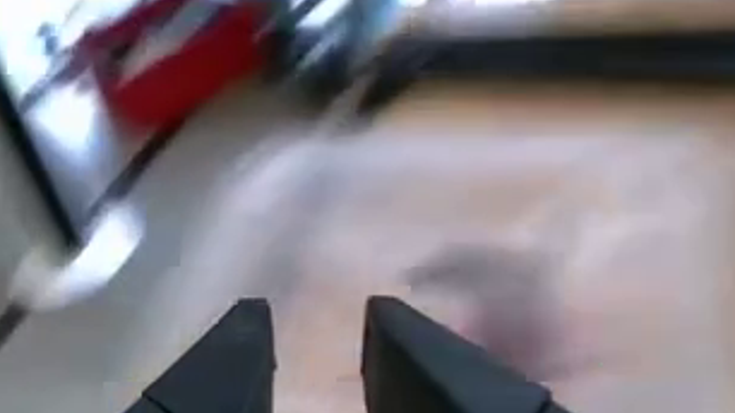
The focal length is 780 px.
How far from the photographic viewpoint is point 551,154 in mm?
544

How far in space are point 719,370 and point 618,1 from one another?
0.360 m

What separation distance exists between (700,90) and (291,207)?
0.946 ft

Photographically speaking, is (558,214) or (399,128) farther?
(399,128)

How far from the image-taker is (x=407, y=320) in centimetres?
9.9

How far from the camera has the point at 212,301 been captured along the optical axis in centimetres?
48.5

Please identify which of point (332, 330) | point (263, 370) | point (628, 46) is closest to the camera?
point (263, 370)

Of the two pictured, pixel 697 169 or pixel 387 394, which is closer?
pixel 387 394

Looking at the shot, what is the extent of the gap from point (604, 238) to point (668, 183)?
6.1 cm

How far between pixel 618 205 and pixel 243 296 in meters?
0.233

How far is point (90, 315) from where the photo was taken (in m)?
1.653

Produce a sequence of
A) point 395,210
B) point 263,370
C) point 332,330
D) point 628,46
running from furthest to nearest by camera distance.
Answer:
1. point 628,46
2. point 395,210
3. point 332,330
4. point 263,370

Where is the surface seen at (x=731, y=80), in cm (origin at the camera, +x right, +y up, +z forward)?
(24.1, 8.5, 57.5)

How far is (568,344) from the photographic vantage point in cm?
42.7

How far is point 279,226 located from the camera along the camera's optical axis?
532mm

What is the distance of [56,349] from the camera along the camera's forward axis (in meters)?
1.580

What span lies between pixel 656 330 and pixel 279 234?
0.232m

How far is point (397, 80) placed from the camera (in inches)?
25.68

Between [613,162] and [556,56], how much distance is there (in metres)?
0.139

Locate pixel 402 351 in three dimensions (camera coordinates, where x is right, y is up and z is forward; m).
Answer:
(0.003, -0.016, 0.088)

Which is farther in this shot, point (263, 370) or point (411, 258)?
point (411, 258)

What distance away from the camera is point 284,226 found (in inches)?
20.89

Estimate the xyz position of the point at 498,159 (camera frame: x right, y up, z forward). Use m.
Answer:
(0.086, 0.032, 0.551)
